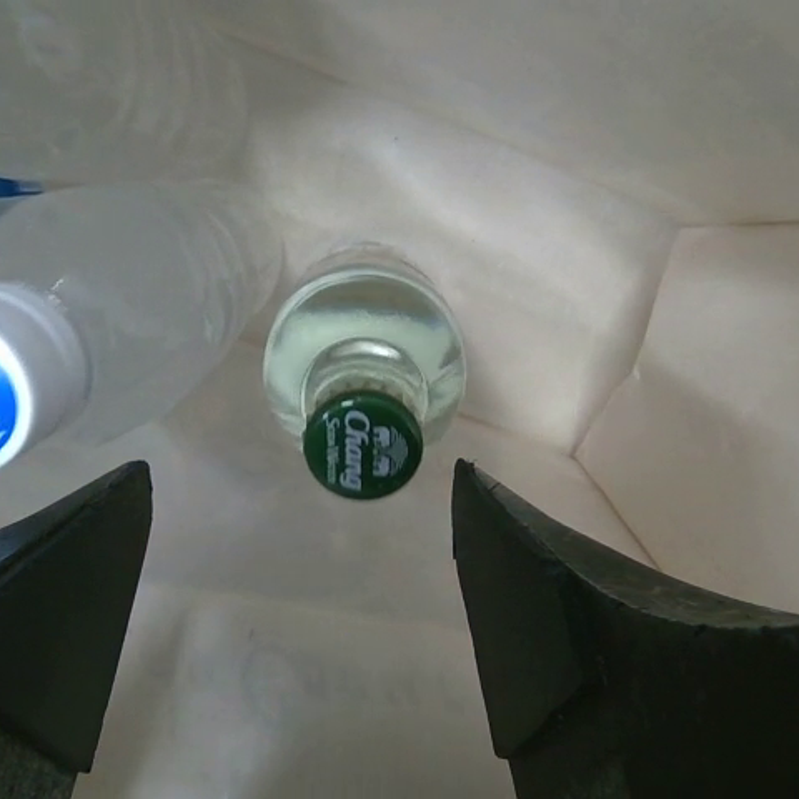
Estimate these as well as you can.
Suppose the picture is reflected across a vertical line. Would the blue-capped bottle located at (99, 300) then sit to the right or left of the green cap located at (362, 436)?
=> Right
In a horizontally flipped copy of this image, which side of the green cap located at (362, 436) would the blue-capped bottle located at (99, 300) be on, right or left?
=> Right
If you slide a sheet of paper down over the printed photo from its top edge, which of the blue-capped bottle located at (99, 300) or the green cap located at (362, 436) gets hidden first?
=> The blue-capped bottle
